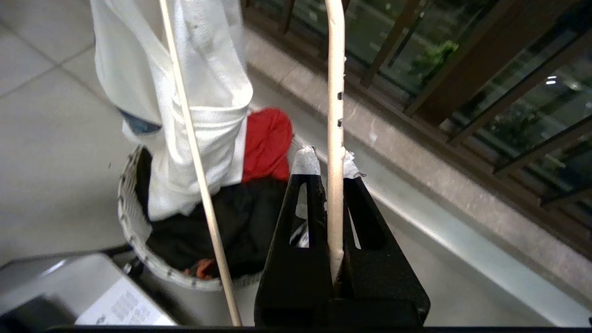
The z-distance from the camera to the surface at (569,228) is 0.678 m.
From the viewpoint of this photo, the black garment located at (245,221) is 0.549 m away.
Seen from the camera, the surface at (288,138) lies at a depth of 0.613 m.
